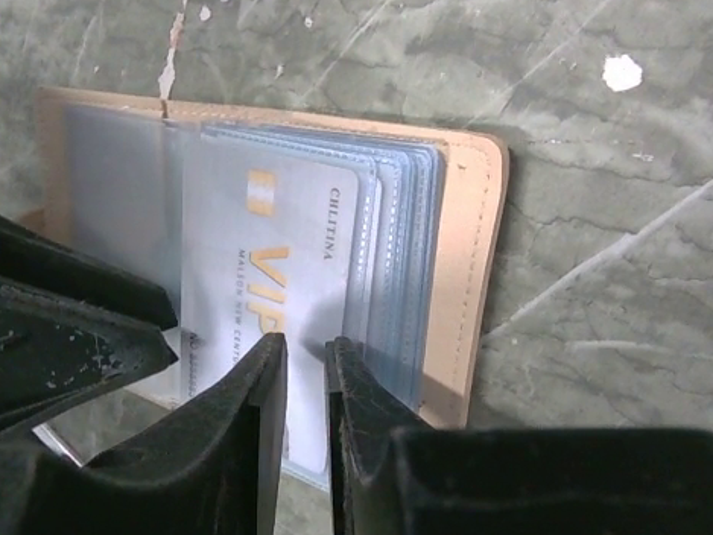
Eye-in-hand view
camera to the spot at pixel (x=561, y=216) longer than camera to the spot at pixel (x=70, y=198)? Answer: no
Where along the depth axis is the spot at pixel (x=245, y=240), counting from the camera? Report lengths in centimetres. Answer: 16.1 cm
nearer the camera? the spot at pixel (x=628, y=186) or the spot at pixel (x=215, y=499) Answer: the spot at pixel (x=215, y=499)
